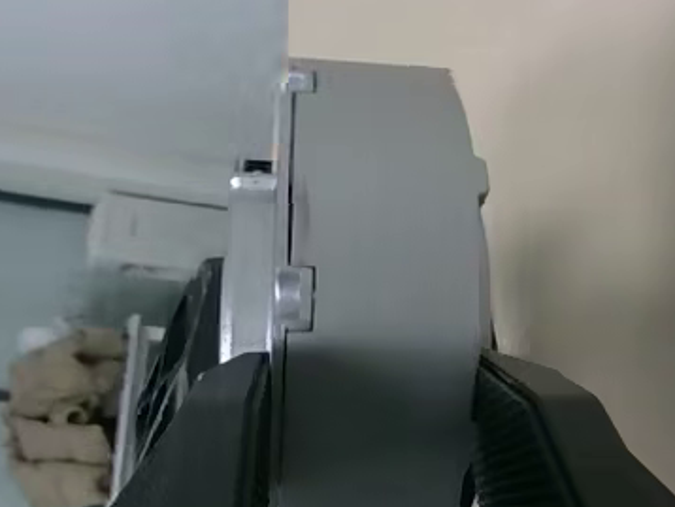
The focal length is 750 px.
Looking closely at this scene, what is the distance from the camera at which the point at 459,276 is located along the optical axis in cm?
9.5

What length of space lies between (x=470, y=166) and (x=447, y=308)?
22 millimetres

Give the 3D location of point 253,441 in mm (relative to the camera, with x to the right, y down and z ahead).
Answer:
(-8, 18, 72)

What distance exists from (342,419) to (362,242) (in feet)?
0.073

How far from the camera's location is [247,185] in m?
0.109

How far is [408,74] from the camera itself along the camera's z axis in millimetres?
118

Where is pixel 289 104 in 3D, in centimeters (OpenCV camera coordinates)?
(-0.7, -2.1, 10.6)

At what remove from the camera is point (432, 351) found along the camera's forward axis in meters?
0.092

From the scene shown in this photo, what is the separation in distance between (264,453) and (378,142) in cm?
4.7

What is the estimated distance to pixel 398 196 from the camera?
0.099 metres

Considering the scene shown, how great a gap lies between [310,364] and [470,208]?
0.030 m

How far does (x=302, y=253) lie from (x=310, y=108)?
0.081ft

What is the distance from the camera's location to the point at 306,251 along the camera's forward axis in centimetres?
9.3

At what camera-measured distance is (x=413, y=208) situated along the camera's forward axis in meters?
0.098

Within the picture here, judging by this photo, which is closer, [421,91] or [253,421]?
[253,421]

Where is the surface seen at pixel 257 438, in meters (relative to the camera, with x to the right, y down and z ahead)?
(-0.008, 0.019, 0.074)

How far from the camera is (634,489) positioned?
0.069 m

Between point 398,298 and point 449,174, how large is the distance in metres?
0.020

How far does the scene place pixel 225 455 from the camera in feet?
0.227
